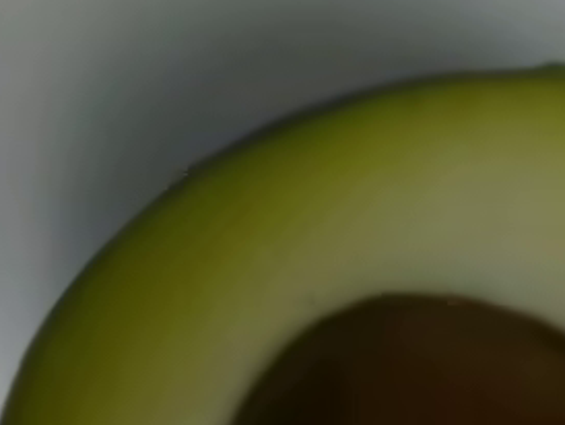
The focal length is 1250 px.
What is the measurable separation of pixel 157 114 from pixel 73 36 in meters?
0.012

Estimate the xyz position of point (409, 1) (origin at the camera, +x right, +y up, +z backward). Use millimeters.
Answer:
(12, 20, -120)

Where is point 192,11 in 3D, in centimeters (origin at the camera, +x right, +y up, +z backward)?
(-0.9, 2.0, -12.5)

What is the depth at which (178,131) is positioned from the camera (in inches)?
5.00

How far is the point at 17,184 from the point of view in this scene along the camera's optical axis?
0.129m

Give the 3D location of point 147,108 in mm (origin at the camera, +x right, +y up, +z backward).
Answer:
(-14, 11, -127)

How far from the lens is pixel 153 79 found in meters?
0.127

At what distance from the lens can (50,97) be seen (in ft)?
0.419

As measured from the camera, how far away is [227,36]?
0.125m

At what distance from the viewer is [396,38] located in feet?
0.399

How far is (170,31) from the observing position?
0.125m

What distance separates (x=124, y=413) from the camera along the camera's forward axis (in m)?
0.096

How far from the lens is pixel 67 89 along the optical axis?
0.418ft
